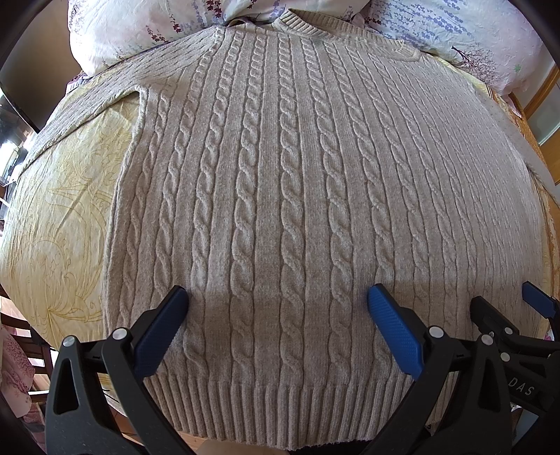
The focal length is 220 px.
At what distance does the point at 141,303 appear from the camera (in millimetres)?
104

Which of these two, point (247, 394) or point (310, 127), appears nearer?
point (247, 394)

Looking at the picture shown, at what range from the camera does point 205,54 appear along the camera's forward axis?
7.16 inches

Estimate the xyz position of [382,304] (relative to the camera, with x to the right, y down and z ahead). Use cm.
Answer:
(5.0, 3.5, 9.0)

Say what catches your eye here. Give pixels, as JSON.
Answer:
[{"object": "pale yellow sheet", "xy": [60, 217]}, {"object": "floral pillows", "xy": [140, 30]}]

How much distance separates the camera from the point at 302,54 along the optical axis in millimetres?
181

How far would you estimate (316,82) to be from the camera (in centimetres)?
16.3

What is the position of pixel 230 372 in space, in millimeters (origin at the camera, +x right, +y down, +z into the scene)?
(-26, 77, 96)

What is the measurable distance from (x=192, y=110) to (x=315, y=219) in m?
0.14

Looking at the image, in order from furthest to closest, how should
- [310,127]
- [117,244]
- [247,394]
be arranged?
[310,127] → [117,244] → [247,394]

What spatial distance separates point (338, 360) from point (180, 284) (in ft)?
0.32

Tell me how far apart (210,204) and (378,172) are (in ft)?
0.36

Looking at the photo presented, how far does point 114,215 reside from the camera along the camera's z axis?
119 mm

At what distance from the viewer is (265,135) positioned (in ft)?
0.46

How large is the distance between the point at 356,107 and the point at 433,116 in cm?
9.7

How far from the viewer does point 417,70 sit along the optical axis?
18.8cm

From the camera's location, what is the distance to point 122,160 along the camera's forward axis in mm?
144

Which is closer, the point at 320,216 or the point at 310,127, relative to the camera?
the point at 320,216
